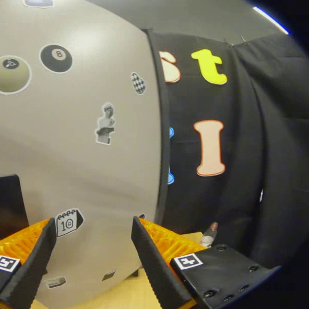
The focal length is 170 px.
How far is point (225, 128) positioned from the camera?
880 mm

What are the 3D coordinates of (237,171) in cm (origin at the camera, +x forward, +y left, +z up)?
(90.0, -50.4, -10.7)

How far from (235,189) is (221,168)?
179 millimetres

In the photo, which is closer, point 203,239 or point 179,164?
point 203,239

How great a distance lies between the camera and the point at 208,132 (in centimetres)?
87.5

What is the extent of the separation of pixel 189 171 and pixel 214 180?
17.2 cm

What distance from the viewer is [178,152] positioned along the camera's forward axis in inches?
34.07

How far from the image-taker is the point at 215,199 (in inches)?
35.82

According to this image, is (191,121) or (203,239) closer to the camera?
(203,239)

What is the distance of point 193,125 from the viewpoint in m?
0.865

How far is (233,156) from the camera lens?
2.933 feet

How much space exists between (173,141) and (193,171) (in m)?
0.210

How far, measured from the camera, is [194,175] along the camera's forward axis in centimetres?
88.5

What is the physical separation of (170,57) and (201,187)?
855 mm

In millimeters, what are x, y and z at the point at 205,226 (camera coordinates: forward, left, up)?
(923, -359, -494)

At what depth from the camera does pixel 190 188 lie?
2.915 feet
